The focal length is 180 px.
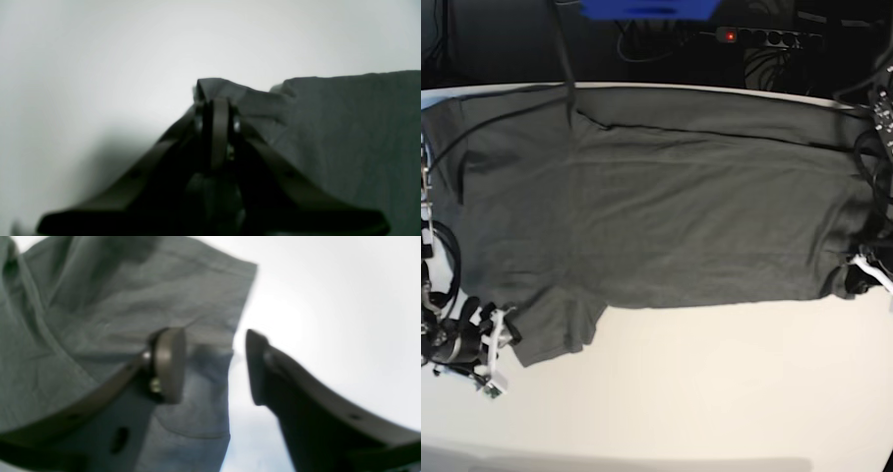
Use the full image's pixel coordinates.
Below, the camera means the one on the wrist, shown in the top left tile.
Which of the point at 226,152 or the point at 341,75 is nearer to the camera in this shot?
the point at 226,152

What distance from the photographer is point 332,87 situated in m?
0.160

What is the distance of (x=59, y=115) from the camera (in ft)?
0.421

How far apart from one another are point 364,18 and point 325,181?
171 millimetres

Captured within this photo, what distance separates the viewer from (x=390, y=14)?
187 millimetres

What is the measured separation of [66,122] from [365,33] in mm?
282

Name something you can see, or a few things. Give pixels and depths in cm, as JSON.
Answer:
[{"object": "T-shirt", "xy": [345, 131], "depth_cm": 15.8}]

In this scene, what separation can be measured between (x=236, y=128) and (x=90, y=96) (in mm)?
113

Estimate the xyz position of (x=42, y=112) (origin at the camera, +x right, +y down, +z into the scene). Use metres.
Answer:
(-0.123, -0.006, 0.127)

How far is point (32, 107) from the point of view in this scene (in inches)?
4.95

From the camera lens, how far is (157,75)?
143 millimetres

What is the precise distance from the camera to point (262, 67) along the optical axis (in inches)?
6.23

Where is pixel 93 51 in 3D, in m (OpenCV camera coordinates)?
(-0.093, -0.053, 0.136)

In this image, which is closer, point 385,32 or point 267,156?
point 267,156

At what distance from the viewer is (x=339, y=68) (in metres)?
0.171

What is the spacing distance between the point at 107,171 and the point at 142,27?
11.6 centimetres

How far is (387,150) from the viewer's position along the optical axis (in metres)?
0.163
